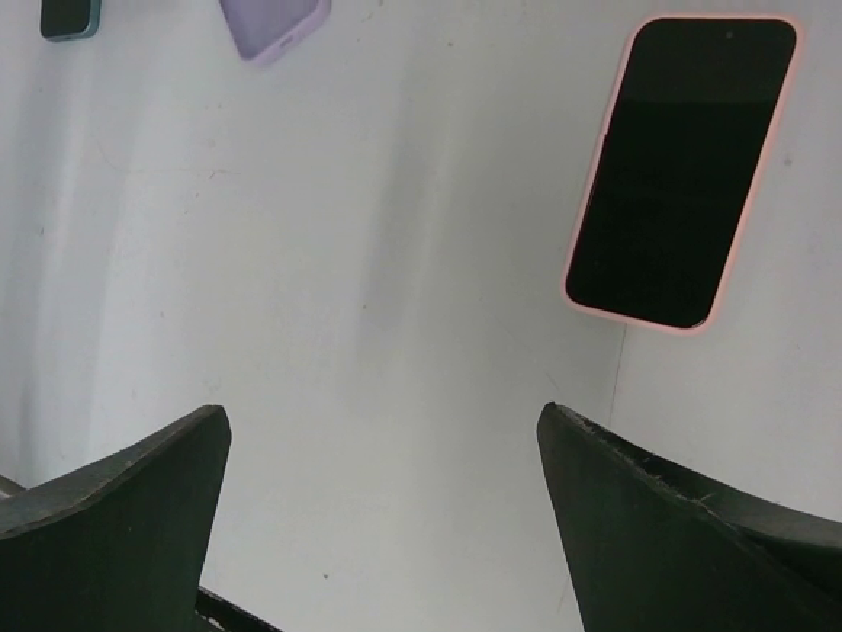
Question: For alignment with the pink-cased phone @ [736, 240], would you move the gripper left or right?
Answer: right

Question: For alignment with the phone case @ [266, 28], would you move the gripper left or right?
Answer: left

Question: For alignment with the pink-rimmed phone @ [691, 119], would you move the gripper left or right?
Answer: right

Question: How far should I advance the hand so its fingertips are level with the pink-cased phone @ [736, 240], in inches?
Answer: 5.0 in

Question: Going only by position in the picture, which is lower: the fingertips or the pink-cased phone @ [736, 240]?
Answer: the fingertips

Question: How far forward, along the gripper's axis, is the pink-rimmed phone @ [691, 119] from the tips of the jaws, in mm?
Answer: 180 mm

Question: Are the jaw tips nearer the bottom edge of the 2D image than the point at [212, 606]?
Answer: nope

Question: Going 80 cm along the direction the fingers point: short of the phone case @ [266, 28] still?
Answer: nope

